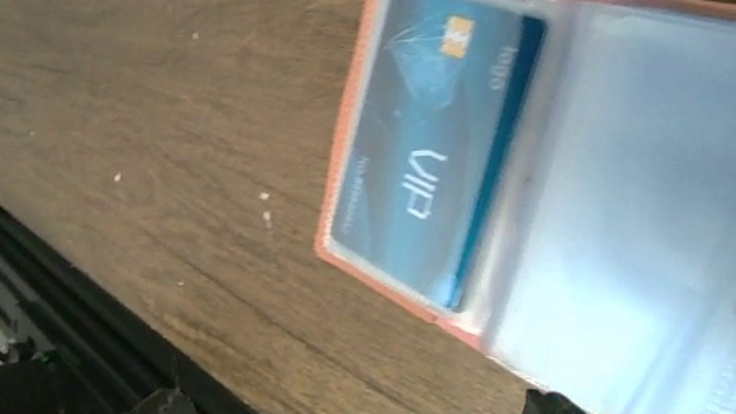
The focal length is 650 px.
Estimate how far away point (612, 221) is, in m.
0.153
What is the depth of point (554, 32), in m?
0.163
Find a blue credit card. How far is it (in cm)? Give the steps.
Position in the image: (457, 57)
Endpoints: (391, 275), (472, 0)
Span in the image = sqrt((472 - 391)^2 + (275 - 0)^2) = 287 px
Actual span: about 8.5 cm
Depth = focal length * actual span / span in the image = 650 * 8.5 / 287 = 19.3 cm
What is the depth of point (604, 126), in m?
0.154
